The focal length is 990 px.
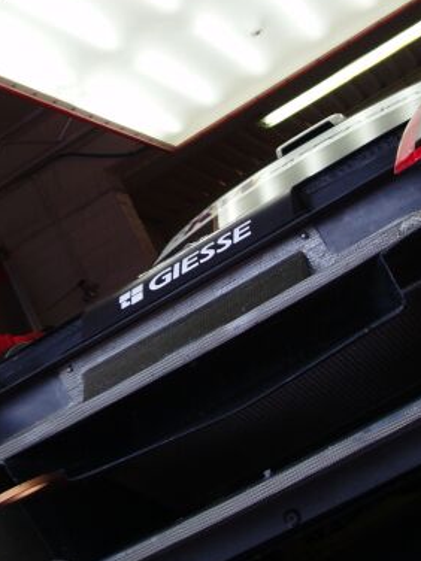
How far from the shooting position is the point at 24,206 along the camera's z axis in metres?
9.98

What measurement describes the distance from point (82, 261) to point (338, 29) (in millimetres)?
4371

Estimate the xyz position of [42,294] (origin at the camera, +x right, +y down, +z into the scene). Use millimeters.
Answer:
(-1671, 139, 9836)

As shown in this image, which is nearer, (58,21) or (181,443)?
(181,443)

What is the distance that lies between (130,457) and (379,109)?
1.61m

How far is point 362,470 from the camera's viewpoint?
2.50m

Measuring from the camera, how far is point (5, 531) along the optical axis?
9.07ft

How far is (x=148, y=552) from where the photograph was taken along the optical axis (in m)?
2.45

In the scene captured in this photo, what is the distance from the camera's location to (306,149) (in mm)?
3756

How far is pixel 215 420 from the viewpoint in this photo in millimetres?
2516

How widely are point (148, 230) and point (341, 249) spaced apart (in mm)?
9970

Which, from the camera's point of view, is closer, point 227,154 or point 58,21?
point 58,21

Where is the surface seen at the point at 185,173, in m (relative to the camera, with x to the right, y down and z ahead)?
(-0.28, -1.23, 11.29)

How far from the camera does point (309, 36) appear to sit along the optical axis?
6144 mm

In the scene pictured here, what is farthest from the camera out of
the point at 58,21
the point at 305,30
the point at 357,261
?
the point at 305,30

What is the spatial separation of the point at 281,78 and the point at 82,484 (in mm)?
4212

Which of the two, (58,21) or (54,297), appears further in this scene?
(54,297)

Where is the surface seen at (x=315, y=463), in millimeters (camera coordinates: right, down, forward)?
(243, 421, 2322)

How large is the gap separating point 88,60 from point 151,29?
0.39 meters

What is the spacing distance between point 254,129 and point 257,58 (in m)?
4.71

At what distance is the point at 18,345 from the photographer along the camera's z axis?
3.02 m

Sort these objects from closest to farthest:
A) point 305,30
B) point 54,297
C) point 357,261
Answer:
point 357,261 < point 305,30 < point 54,297

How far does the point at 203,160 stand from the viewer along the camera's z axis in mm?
11176
